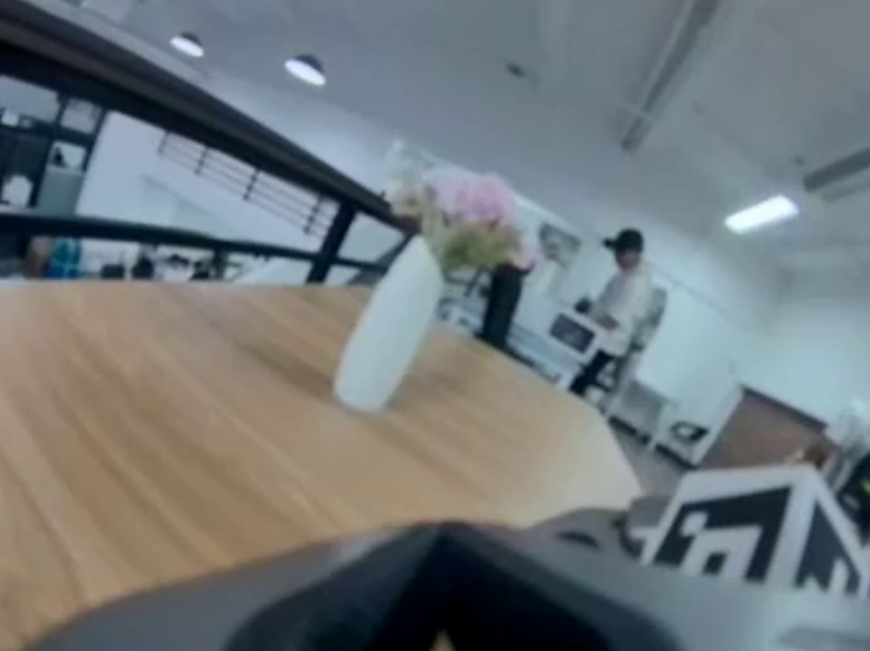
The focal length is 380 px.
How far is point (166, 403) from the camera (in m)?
0.267
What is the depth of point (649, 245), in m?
4.553
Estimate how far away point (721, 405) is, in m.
4.591
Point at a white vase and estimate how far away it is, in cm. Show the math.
Location: (400, 308)
Endpoints: (365, 312), (421, 340)
Apparent span = √((421 - 365)² + (340 - 312)²) = 63 px
True span ≈ 6.9 cm
Distance = focal length · true span / apparent span = 380 · 6.9 / 63 = 41.6 cm
